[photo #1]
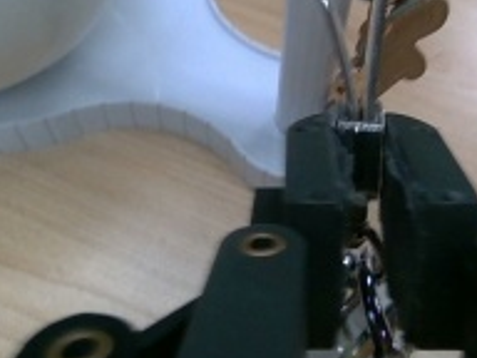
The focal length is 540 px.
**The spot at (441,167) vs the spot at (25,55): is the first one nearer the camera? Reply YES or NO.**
YES.

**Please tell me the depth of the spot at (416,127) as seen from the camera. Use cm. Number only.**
10.0

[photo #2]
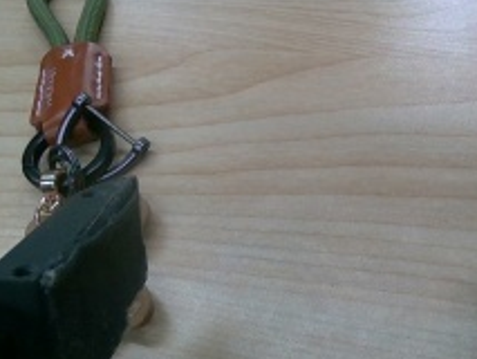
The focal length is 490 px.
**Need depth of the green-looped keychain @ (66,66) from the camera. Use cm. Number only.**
16.6

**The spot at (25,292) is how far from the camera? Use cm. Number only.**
6.5

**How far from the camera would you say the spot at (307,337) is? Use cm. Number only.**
11.0

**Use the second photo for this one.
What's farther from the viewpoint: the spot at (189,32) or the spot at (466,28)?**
spot at (189,32)

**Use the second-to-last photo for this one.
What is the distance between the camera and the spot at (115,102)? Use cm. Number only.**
20.9

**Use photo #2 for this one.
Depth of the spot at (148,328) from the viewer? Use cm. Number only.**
12.0

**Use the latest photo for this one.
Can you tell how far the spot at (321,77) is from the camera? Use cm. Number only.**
15.6

